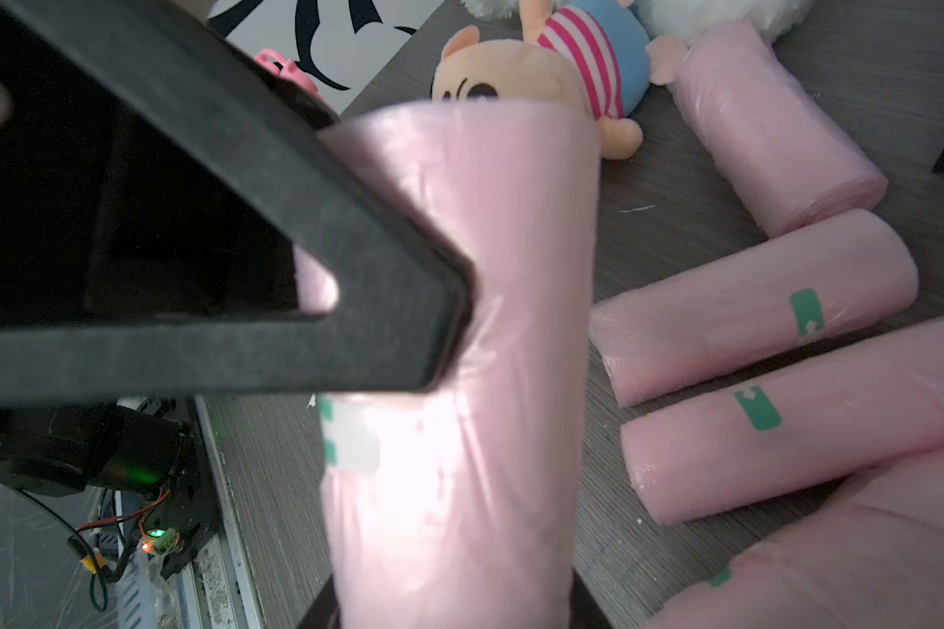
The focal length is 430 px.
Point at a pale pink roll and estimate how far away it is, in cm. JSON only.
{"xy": [819, 283], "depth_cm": 18.7}
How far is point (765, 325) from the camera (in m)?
0.19
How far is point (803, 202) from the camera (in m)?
0.21
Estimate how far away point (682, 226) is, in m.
0.28
